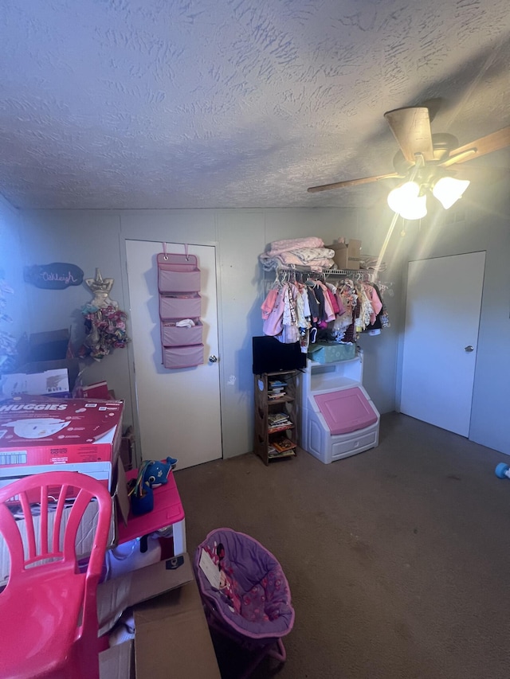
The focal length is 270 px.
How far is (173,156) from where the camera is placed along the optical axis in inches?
56.7

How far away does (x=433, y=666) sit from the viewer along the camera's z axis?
1.14 meters

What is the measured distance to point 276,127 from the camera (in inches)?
50.5

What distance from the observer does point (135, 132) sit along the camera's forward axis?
1217 millimetres

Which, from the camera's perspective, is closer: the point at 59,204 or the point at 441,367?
the point at 59,204

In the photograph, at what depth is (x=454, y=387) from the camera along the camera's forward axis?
301 centimetres

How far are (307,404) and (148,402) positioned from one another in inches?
58.8

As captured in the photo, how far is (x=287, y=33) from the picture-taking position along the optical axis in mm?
820

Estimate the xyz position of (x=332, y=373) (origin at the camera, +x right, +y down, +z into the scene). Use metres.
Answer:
(0.89, 0.39, 3.08)

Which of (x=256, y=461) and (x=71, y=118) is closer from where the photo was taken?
(x=71, y=118)

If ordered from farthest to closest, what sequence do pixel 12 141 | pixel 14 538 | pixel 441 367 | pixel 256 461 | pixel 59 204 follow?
1. pixel 441 367
2. pixel 256 461
3. pixel 59 204
4. pixel 12 141
5. pixel 14 538

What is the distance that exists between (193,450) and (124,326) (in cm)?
133

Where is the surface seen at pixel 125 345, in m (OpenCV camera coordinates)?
(-1.06, 0.05, 2.19)

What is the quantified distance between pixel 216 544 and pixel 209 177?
2.14 metres

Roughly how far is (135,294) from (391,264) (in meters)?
3.00

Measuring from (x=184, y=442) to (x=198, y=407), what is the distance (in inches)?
13.8

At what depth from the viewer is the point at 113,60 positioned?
33.9 inches

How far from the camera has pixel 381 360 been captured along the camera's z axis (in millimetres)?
3459

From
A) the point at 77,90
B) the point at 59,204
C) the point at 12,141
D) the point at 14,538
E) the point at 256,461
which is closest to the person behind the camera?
the point at 14,538

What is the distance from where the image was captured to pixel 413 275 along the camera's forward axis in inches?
133

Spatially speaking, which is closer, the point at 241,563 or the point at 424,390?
the point at 241,563

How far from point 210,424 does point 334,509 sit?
128 centimetres

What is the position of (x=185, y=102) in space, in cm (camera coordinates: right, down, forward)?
(-28, -94, 107)
